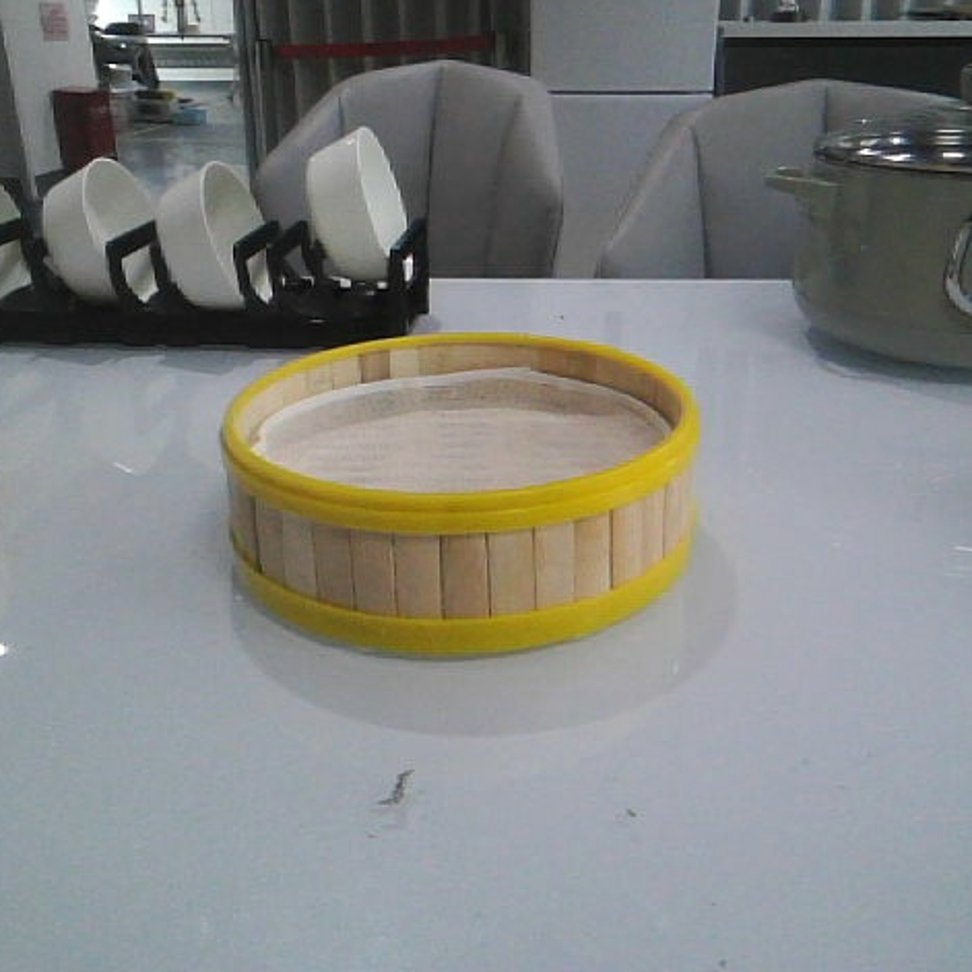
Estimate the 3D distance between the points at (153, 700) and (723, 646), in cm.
22.3
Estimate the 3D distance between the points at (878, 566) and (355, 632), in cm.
24.1
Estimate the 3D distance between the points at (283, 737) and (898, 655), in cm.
24.1
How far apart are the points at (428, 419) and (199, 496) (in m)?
0.129
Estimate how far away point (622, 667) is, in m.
0.400
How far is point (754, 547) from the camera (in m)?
0.485
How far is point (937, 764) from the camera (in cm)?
34.6
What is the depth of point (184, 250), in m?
0.735
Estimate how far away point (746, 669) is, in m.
0.398
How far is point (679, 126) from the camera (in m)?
1.107
